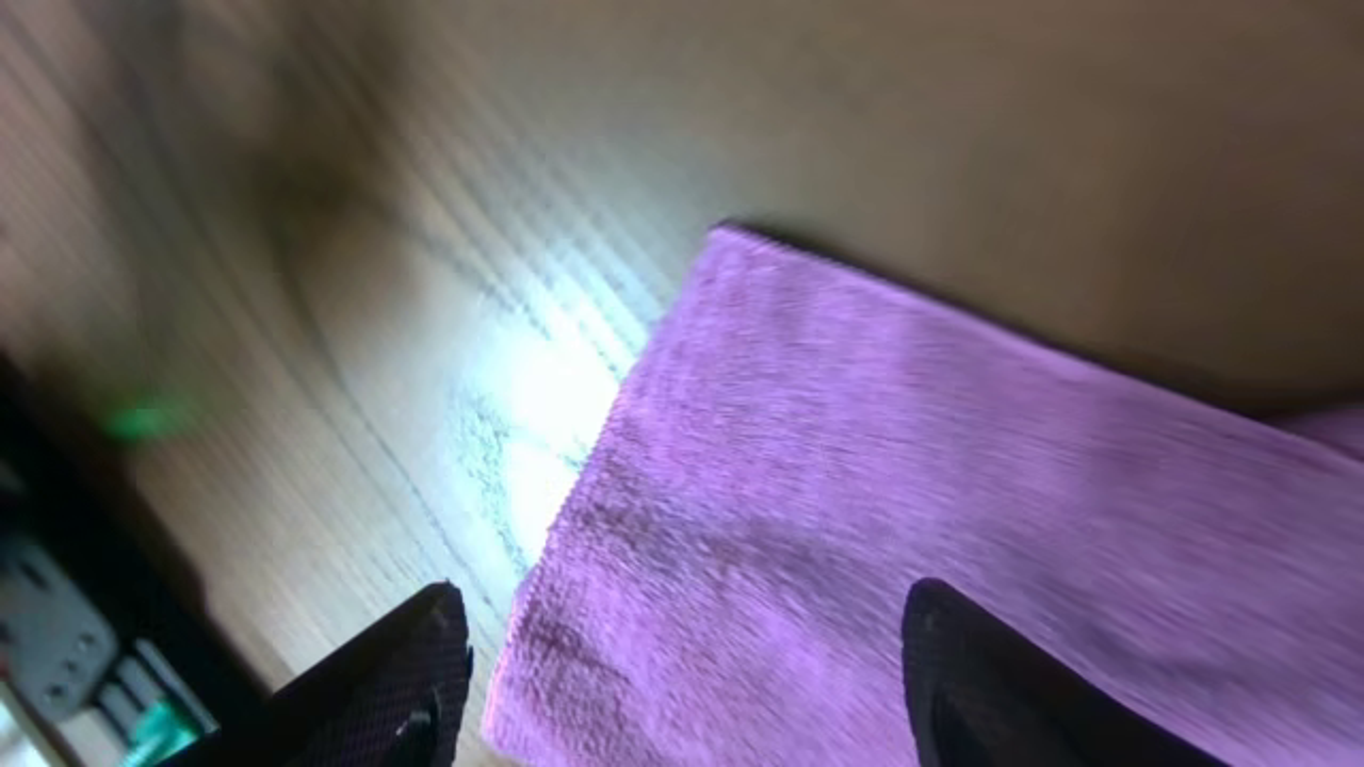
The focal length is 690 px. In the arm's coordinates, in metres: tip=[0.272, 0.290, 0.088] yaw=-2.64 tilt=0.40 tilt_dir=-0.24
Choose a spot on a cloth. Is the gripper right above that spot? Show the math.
Cloth: pixel (855, 446)
Going straight down, the gripper lands at: (786, 450)
Offset right in the image ≈ 0.018 m
Offset up in the image ≈ 0.003 m
Image right, in the arm's axes = (cos(yaw), sin(yaw)) = (cos(-2.64), sin(-2.64)) = (-0.877, -0.481)
Image up, in the arm's axes = (-sin(yaw), cos(yaw)) = (0.481, -0.877)
Move = offset right · image right + offset up · image up = 0.018 · (-0.877, -0.481) + 0.003 · (0.481, -0.877) = (-0.014, -0.011) m
Target = tip + move = (0.272, 0.290) + (-0.014, -0.011) = (0.258, 0.279) m
Distance to move = √((-0.014)² + (-0.011)²) = 0.018 m
Lined up (within 0.02 m)? 0.018 < 0.02, so yes
